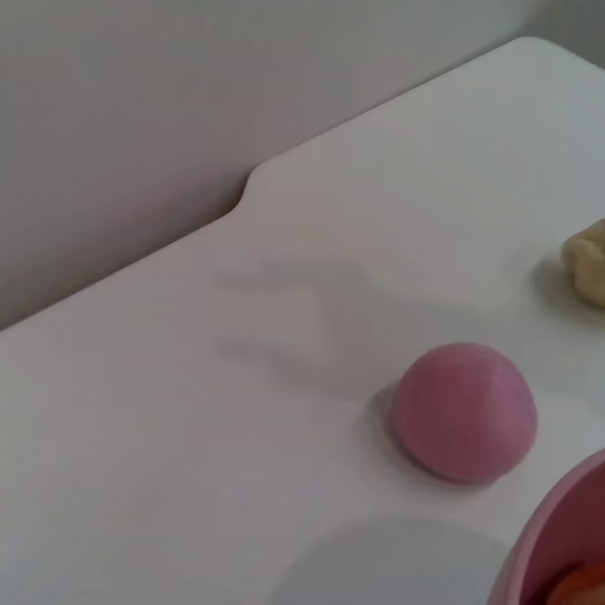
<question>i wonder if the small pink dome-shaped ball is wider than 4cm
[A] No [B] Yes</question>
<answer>[B]</answer>
